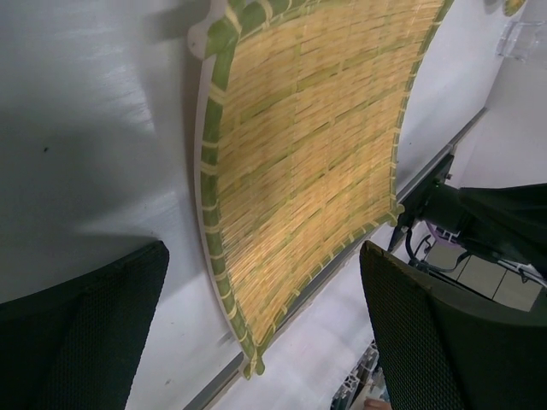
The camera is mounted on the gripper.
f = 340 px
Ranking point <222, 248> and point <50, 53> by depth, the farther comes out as point <222, 248>.
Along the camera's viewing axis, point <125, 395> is 10.8 centimeters out.
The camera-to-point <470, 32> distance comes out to 35.8 centimeters.
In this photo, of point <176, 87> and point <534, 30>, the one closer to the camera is point <176, 87>.
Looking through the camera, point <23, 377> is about 6.5 centimeters away.
